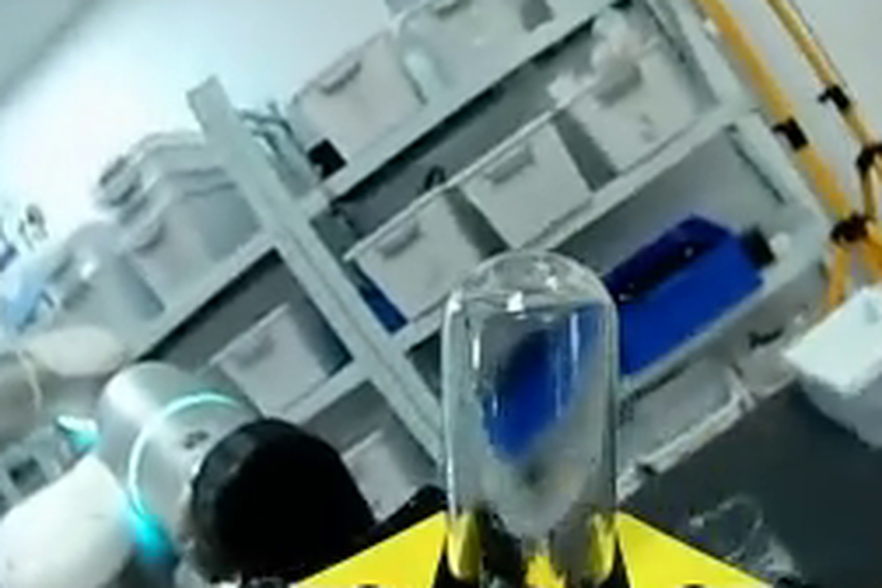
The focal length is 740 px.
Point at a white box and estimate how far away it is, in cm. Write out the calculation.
Pixel: (526, 187)
Endpoints: (484, 216), (570, 156)
Size in pixels = √((570 - 484)² + (216 - 156)²) = 105 px
True size ≈ 24.9 cm
Distance = focal length · true size / size in pixels = 740 · 24.9 / 105 = 175.5 cm
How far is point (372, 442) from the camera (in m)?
1.913
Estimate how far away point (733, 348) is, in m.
2.116
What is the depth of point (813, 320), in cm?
201.8
